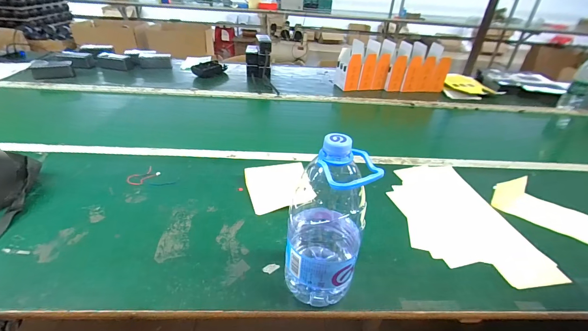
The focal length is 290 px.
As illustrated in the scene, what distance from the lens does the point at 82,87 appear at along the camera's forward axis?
1.107 m

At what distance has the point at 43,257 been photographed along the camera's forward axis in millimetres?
470

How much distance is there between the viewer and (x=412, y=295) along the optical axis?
17.93 inches

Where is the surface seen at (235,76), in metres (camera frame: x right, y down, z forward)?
(-0.272, -0.411, 1.345)

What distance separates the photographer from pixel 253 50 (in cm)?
130.5

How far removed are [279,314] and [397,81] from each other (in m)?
1.071

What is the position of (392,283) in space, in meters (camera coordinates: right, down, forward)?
(0.160, 0.193, 0.472)

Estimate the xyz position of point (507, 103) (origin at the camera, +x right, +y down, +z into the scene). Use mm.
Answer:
(856, -249, 1161)

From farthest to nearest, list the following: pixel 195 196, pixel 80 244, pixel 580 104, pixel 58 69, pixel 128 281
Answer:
pixel 58 69, pixel 580 104, pixel 195 196, pixel 80 244, pixel 128 281

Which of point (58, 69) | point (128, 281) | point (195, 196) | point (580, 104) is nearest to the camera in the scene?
point (128, 281)

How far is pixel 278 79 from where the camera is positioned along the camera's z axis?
133.2cm

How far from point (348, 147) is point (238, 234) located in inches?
11.90

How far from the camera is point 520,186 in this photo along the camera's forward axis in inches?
24.46

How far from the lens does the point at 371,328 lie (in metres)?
1.189

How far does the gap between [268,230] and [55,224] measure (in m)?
0.389

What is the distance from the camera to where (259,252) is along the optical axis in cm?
50.1

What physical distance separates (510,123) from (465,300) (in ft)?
3.649

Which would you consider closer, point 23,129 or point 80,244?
point 80,244

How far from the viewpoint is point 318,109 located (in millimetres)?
1375

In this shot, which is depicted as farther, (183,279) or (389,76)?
(389,76)

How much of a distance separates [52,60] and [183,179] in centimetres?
104.5

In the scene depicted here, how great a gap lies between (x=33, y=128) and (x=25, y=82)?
0.256 metres

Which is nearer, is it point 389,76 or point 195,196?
point 195,196
